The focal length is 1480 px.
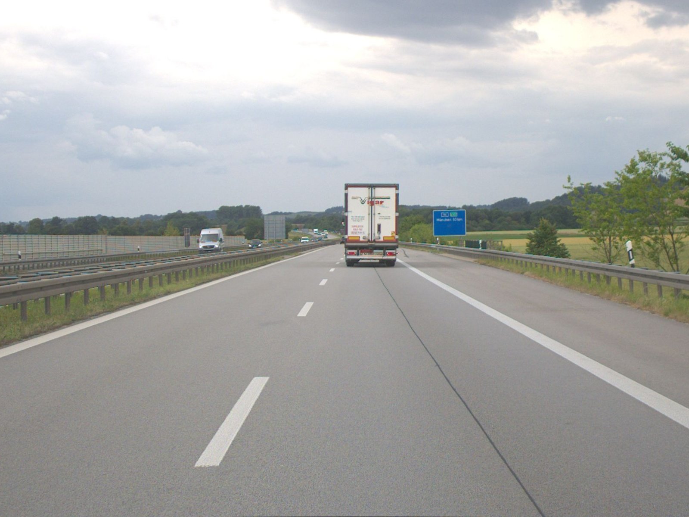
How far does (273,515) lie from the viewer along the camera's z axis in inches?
315

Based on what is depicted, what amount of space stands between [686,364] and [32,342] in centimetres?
882

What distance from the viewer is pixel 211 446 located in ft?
34.5

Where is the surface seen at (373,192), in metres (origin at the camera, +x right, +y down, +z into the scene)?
(1.35, -3.10, 69.92)

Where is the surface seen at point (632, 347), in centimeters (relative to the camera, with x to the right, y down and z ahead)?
(391, 119, 1999)

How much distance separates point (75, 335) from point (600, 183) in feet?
184

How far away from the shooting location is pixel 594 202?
73.4 meters

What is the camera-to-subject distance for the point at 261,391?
14236mm

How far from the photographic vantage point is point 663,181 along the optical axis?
55782mm

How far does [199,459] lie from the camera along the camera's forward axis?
10055 millimetres

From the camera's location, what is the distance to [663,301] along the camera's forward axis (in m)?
30.4

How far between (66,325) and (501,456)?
14968 millimetres

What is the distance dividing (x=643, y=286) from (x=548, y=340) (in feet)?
54.8

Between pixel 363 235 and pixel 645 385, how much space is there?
5508 centimetres

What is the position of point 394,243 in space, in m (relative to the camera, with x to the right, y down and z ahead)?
(2.38, -0.73, 69.97)

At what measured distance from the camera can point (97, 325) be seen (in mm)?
24072

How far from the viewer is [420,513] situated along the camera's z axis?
8.05 meters
